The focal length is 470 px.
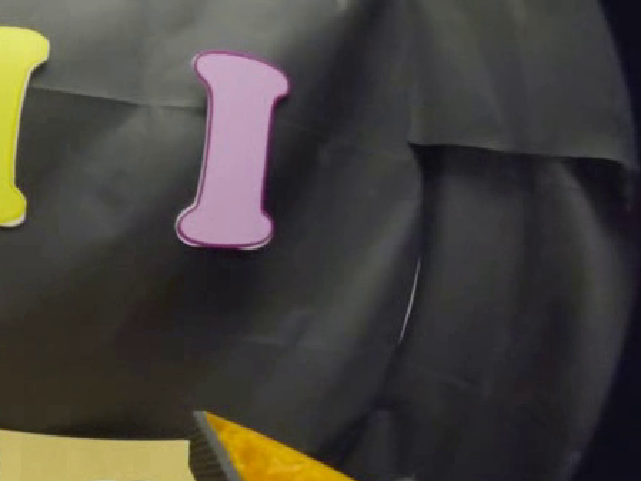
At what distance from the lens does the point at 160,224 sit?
0.630 meters

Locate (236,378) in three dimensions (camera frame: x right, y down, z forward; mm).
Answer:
(-127, 258, 750)

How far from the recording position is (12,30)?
51.3 centimetres

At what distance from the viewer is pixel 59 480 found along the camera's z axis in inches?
20.20

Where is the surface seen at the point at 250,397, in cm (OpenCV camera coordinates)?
(-10.2, 30.1, 76.9)

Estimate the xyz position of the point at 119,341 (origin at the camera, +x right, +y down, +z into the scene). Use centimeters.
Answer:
(-28.8, 17.1, 63.2)

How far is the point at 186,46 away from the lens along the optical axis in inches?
25.51

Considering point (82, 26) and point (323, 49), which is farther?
point (323, 49)

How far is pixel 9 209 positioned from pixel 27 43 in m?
0.285

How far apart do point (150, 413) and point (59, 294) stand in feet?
0.928

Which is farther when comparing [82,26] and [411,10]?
[411,10]

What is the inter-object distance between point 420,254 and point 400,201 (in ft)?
0.448

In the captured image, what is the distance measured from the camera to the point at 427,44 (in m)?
0.960

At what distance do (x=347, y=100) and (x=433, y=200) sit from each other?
0.298 m

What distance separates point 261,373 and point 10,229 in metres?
0.488

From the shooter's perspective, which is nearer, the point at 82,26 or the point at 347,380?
the point at 82,26

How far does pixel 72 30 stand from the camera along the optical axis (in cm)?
56.1

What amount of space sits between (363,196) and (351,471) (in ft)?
2.210

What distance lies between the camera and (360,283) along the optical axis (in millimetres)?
874

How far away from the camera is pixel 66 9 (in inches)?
21.90

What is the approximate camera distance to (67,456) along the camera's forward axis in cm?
57.4
